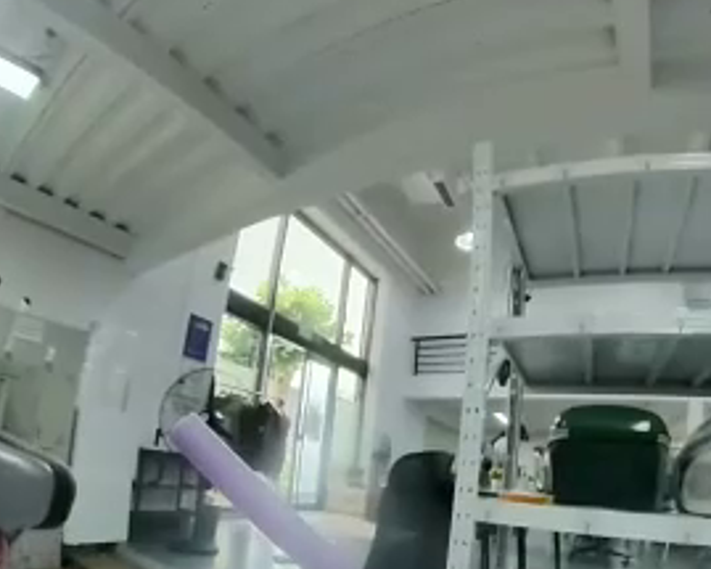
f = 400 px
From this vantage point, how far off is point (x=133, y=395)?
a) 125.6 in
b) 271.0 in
a) 125.6 in

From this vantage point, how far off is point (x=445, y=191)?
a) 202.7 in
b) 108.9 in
a) 202.7 in

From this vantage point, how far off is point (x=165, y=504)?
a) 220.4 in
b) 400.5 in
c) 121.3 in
c) 121.3 in

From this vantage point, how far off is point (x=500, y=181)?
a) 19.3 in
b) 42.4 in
b) 42.4 in

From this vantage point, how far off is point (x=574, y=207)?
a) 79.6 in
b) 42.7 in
b) 42.7 in

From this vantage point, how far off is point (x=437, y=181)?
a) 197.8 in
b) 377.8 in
a) 197.8 in

